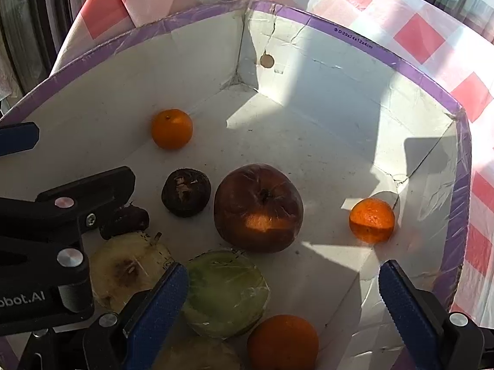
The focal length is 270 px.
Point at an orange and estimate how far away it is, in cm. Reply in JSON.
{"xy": [283, 345], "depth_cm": 14.2}
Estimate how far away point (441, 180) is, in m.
0.169
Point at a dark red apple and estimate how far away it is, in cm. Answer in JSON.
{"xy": [259, 207], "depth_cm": 17.0}
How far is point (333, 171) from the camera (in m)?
0.269
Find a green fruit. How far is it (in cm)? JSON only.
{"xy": [225, 293], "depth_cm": 14.5}
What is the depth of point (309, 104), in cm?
28.9
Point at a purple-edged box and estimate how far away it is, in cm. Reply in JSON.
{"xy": [455, 150], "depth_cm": 16.8}
